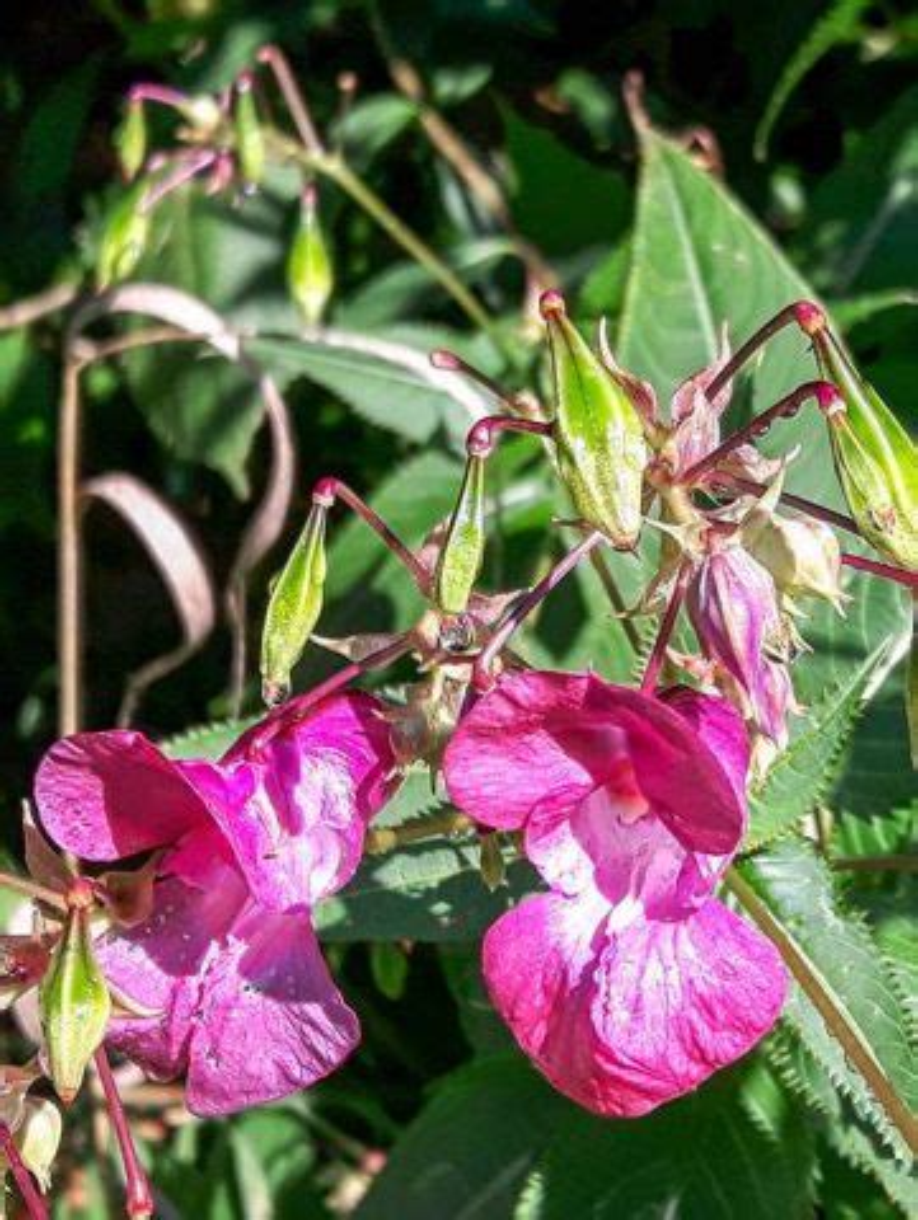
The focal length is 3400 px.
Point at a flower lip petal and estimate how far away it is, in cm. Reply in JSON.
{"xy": [586, 753], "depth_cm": 27.3}
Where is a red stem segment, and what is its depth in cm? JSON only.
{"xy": [527, 608], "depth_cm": 26.6}
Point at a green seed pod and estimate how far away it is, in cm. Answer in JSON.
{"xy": [596, 433], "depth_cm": 26.0}
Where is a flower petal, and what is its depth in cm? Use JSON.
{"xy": [631, 997], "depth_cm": 26.7}
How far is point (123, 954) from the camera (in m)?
0.285
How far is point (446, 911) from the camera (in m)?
0.322
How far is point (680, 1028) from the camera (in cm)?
26.7
